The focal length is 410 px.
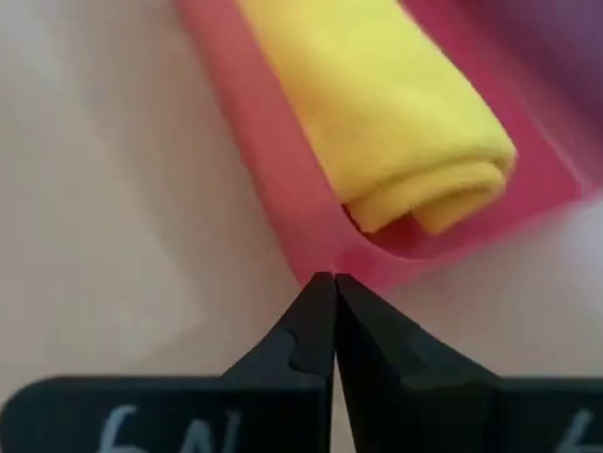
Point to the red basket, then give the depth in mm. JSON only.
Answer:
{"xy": [274, 189], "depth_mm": 158}

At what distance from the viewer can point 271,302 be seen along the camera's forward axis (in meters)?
0.15

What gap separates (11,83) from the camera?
0.17 m

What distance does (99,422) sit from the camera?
0.04 m

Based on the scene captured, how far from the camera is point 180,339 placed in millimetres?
138

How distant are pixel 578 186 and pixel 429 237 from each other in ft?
0.33

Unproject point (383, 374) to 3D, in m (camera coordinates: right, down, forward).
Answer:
(0.013, 0.023, 0.062)

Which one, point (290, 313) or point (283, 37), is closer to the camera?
point (290, 313)

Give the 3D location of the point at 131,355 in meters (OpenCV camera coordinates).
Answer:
(-0.055, 0.042, 0.133)

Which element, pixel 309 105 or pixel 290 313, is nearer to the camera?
pixel 290 313

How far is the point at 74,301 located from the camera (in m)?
0.14

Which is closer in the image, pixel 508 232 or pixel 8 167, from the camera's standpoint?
pixel 8 167

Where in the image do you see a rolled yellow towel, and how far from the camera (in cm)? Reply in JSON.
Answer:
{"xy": [393, 113], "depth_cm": 13.6}

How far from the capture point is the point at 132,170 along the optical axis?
0.529 feet

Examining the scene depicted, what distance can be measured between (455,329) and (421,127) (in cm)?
8.1

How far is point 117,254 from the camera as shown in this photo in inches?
5.73

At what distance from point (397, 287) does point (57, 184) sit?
0.14 meters

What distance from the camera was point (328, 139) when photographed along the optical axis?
14.2 centimetres

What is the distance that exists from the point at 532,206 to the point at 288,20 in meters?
0.14
